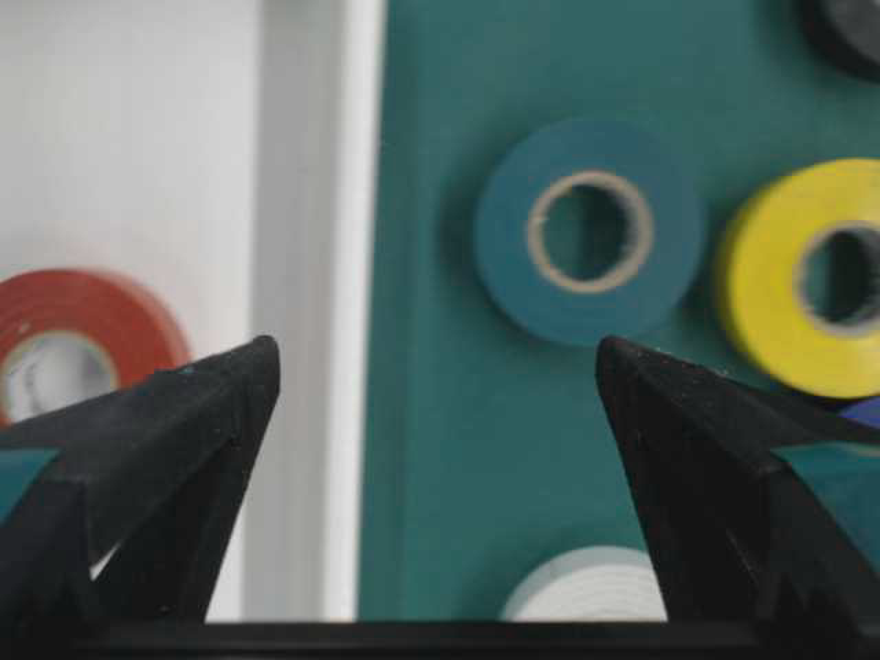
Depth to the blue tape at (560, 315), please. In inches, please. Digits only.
11
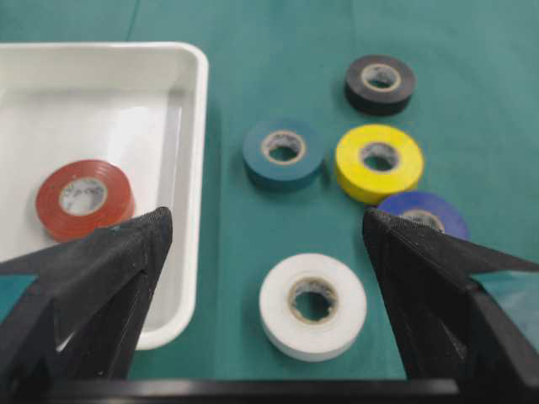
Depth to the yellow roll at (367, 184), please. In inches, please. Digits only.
18
